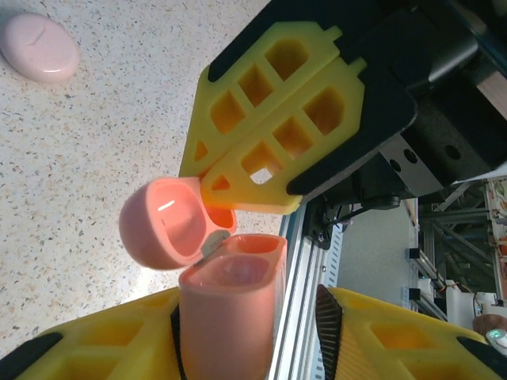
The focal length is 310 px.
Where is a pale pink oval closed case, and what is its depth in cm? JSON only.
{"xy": [40, 47], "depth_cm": 21.8}
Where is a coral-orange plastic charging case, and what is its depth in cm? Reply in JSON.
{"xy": [230, 332], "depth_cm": 6.2}
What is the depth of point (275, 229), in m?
0.417
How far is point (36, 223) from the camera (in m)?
0.217
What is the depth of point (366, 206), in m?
0.453
